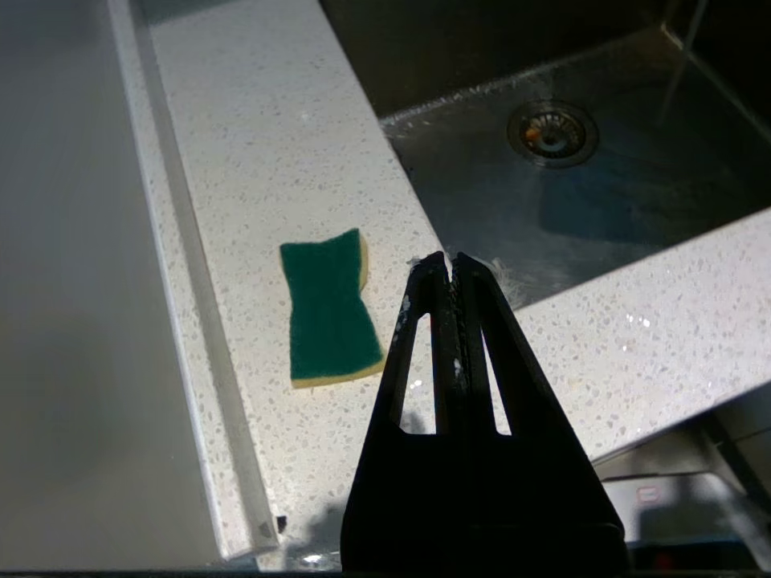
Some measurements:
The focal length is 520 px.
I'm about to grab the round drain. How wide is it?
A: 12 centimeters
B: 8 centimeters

A

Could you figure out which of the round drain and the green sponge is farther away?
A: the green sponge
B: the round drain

B

